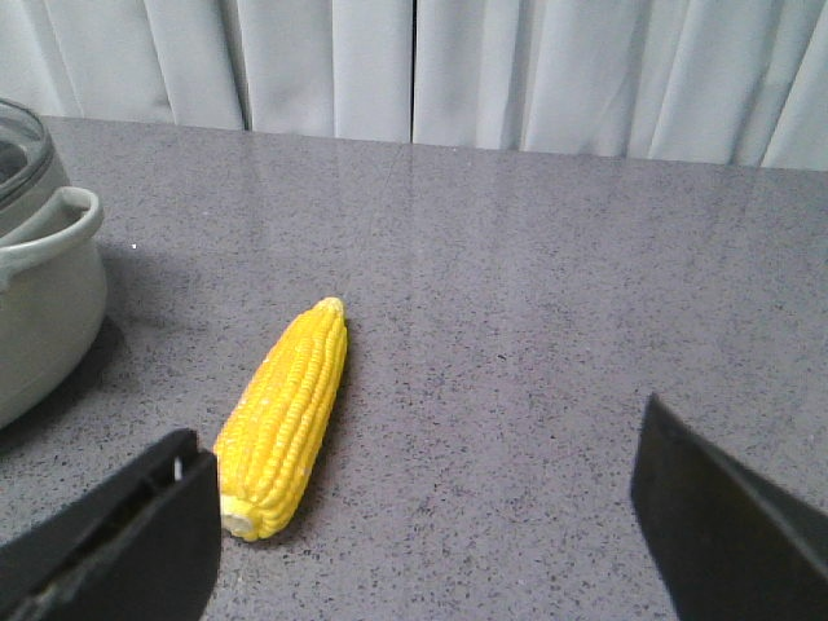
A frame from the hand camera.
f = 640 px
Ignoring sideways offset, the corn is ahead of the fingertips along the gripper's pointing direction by seventeen centimetres.
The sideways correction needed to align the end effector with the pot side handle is nineteen centimetres to the left.
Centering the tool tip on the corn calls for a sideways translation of seven centimetres to the left.
